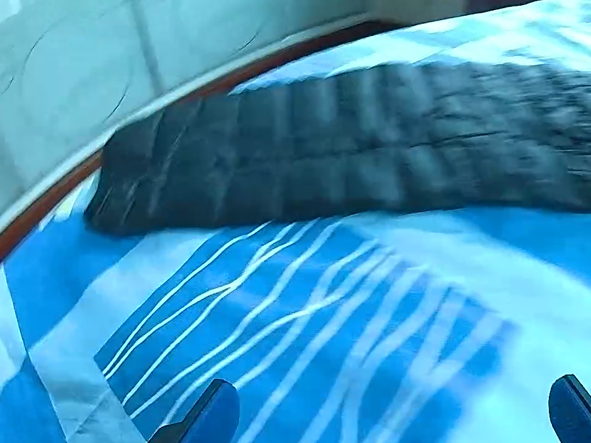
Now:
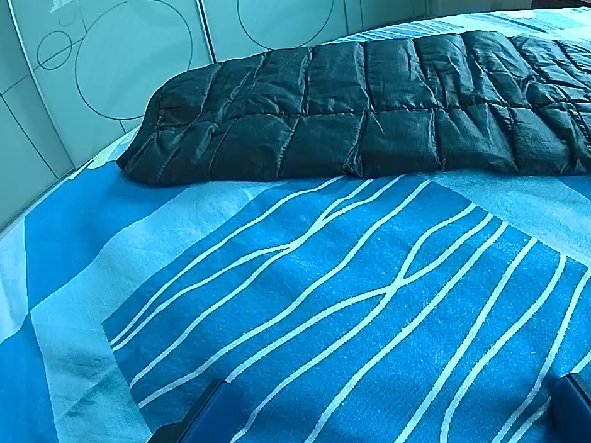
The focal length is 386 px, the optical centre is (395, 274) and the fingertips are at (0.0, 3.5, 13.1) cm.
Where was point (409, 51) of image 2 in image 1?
[327, 93]
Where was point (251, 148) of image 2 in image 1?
[194, 199]
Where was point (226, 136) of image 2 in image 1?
[173, 188]
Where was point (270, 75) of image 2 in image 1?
[206, 124]
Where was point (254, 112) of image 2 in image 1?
[195, 164]
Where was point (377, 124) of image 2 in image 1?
[297, 172]
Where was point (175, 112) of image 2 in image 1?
[127, 162]
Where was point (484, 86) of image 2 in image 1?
[390, 126]
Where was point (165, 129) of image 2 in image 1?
[120, 181]
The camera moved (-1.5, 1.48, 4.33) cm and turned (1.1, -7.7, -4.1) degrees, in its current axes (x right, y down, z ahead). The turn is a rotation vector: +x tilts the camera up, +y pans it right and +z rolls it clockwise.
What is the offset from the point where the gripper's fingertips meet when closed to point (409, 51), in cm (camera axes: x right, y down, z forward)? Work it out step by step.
Match in image 1: (327, 93)
Lens distortion: too large to triangulate
Depth by eye ≈ 22.6 cm
Right of the camera ≈ 0.9 cm
Down from the camera ≈ -14.8 cm
Offset = (right, down, depth) - fingertips = (0.9, -14.8, 22.6) - (0.0, 3.5, 13.1) = (0.9, -18.3, 9.5) cm
Would closing now pinch that exact spot? no
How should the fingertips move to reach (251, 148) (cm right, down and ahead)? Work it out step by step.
Match in image 1: (194, 199)
Lens distortion: large, but it has little effect on this depth
Corrected for the turn = (194, 199) rotated by (-1.1, 7.7, 4.1) degrees = (262, 199)
Shift in y = 199 - 148 = 51 px
Pixels from centre = 199 - 274 = -75 px
Depth = (focal length × move down - pixels from centre × move ahead) / shift = (386 × 1.48 - (-75) × 4.33) / 51 = (571.28 - (-324.75)) / 51 = 896.03 / 51 = 17.6 cm
Right of the camera ≈ -7.2 cm
Down from the camera ≈ -6.3 cm
Offset = (right, down, depth) - fingertips = (-7.2, -6.3, 17.6) - (0.0, 3.5, 13.1) = (-7.2, -9.8, 4.5) cm
Would closing now pinch that exact spot? no
